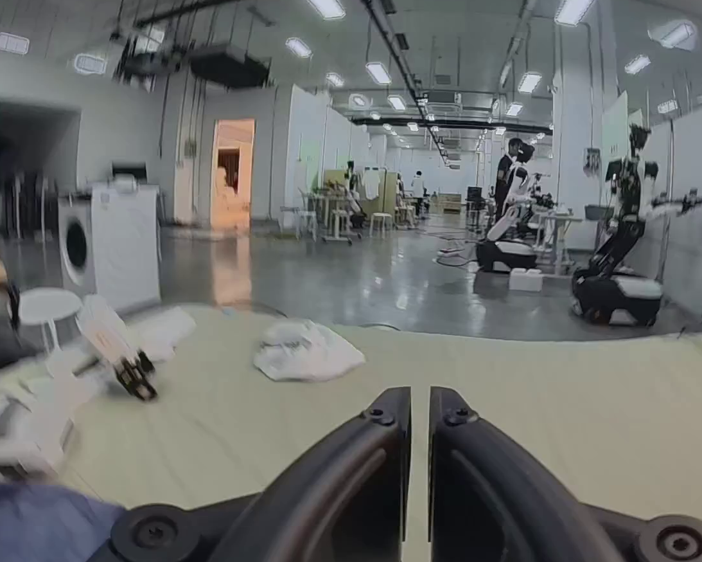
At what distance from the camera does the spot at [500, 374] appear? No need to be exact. 74 cm.
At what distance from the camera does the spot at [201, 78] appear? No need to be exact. 614 cm.
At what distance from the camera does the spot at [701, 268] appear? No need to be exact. 193 cm.
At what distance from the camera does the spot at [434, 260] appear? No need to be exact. 461 cm.
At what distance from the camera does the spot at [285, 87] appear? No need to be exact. 643 cm.
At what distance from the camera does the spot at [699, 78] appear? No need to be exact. 412 cm.
